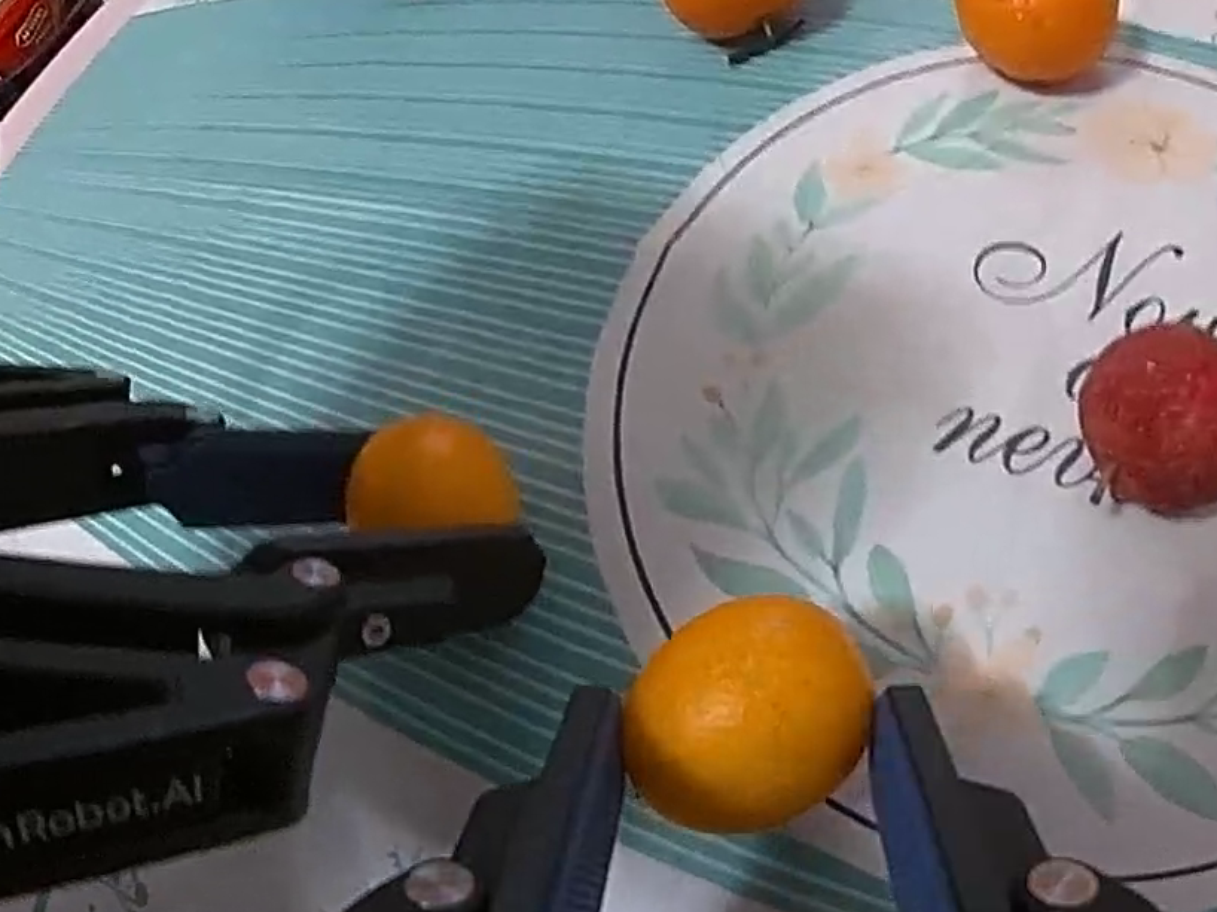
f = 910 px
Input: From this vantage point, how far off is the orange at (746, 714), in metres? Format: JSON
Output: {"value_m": 0.107}
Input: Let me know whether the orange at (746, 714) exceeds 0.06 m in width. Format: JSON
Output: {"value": false}
